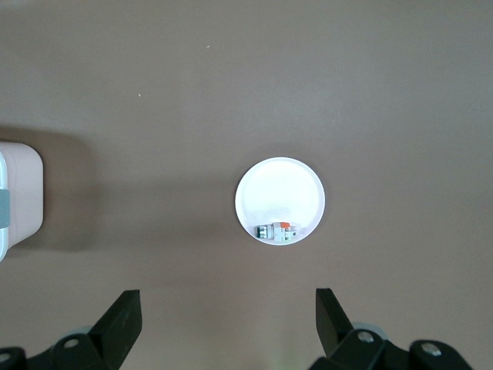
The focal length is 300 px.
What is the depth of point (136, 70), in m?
0.59
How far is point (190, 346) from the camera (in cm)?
68.6
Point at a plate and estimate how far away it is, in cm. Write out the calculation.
Position in the image: (280, 190)
Opposite edges: (235, 201), (324, 201)
Span in pixels = 324 - 235 = 89 px
True span ≈ 18.5 cm
Depth = focal length · true span / span in pixels = 300 · 18.5 / 89 = 62.4 cm
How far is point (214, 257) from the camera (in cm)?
65.2
